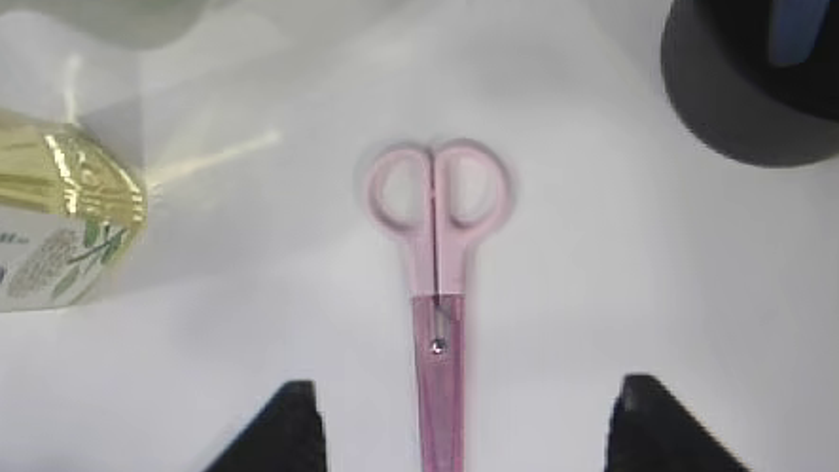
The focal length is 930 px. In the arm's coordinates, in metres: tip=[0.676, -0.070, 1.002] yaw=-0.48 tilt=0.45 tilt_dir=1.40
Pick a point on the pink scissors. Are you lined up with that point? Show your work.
Pink scissors: at (436, 340)
Spot straight below the gripper: (535, 281)
Offset right in the image ≈ -0.035 m
Offset up in the image ≈ -0.020 m
Image right, in the arm's axes = (cos(yaw), sin(yaw)) = (cos(-0.48), sin(-0.48)) = (0.887, -0.462)
Image up, in the arm's axes = (-sin(yaw), cos(yaw)) = (0.462, 0.887)
Move = offset right * image right + offset up * image up = -0.035 * (0.887, -0.462) + (-0.020) * (0.462, 0.887) = (-0.040, -0.002) m
New position = tip + move = (0.676, -0.070) + (-0.040, -0.002) = (0.636, -0.072) m
Distance to move = sqrt((-0.040)^2 + (-0.002)^2) = 0.040 m
Lined up (within 0.02 m)? 0.040 >= 0.02, so no
